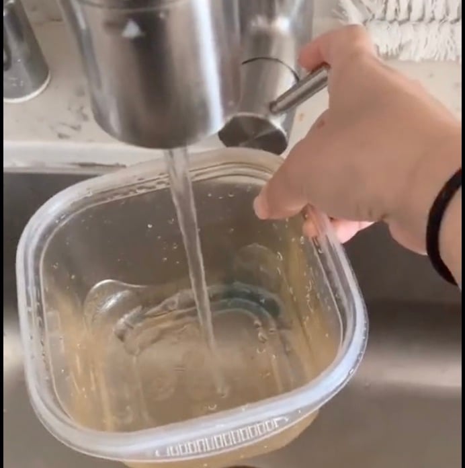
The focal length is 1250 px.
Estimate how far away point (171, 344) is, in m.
0.704
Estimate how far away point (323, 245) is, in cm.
58.5
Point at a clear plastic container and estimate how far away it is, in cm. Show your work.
Location: (151, 323)
Edge pixels: (19, 304), (366, 331)
Apparent span = sqrt((366 - 19)^2 + (331 - 304)^2) = 348 px
Real span: about 18.2 cm
Depth = focal length * real span / apparent span = 1250 * 18.2 / 348 = 65.4 cm
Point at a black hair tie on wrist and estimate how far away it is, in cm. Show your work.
Location: (437, 225)
Edge pixels: (435, 269), (461, 167)
Apparent span = sqrt((461 - 435)^2 + (269 - 167)^2) = 105 px
Real span: about 4.1 cm
Depth = focal length * real span / apparent span = 1250 * 4.1 / 105 = 48.8 cm
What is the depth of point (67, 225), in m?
0.640
